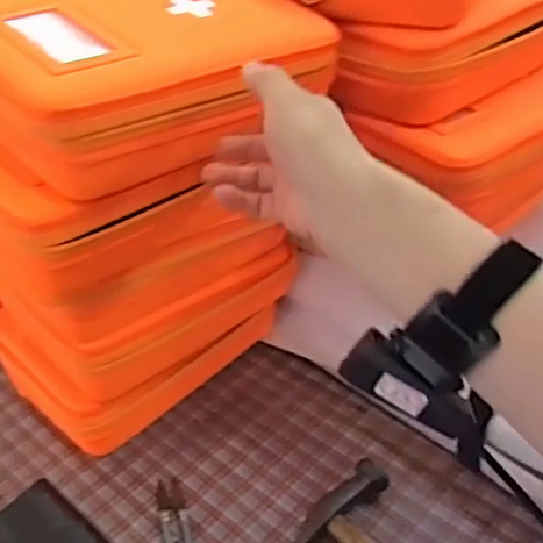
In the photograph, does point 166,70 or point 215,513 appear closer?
point 166,70

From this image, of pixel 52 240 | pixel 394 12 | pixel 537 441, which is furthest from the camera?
pixel 394 12

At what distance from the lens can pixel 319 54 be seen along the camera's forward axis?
511 mm

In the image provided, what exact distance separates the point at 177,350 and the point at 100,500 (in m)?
0.153

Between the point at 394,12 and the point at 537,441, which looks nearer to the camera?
the point at 537,441

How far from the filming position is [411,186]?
0.337 meters

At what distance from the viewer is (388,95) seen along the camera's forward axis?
1.832 ft

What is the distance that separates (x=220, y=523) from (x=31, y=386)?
0.210 m

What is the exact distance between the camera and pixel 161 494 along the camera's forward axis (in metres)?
0.548

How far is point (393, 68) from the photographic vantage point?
0.554m

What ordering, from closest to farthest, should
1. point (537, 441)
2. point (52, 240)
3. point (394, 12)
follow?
point (537, 441) < point (52, 240) < point (394, 12)

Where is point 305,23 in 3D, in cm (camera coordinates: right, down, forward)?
(2.0, -18.0, 50.5)

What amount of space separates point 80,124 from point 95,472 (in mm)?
323

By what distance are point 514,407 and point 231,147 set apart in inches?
9.42

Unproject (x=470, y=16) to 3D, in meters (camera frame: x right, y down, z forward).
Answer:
(0.147, -0.196, 0.563)

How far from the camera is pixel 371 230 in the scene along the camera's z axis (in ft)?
1.129

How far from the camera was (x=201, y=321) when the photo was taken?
61.4cm

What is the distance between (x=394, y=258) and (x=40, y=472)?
0.393 m

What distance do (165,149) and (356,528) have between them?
326 mm

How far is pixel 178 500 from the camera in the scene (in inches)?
21.39

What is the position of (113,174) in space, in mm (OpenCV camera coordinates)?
(-105, -63, 419)

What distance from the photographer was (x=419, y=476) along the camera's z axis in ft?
1.930
